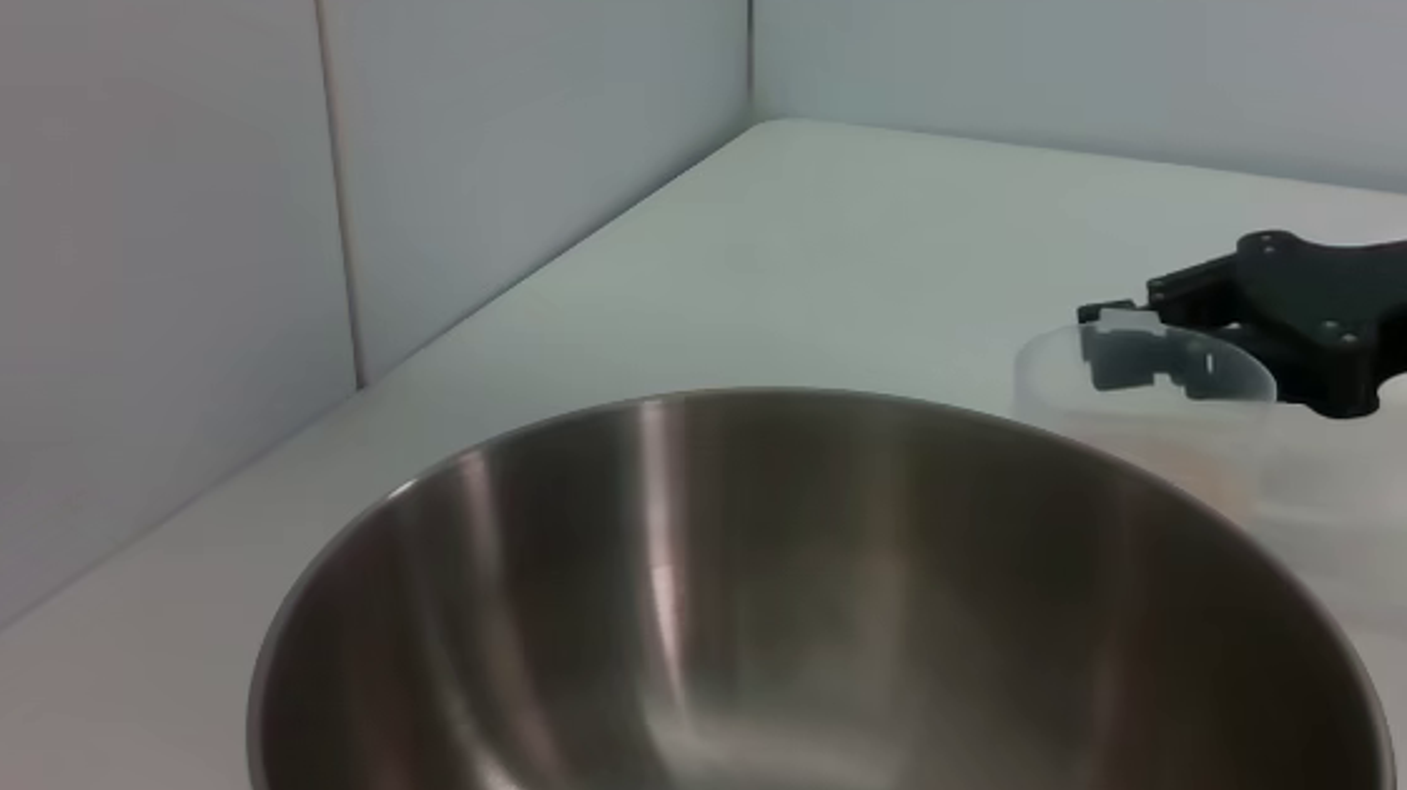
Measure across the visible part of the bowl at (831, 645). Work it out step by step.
True size ≈ 22.3 cm
Opposite edges: (269, 637), (1343, 637)
Apparent size = 1343 − 269 = 1074 px
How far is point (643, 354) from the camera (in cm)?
63.6
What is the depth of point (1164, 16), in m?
0.785
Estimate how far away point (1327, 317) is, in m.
0.441
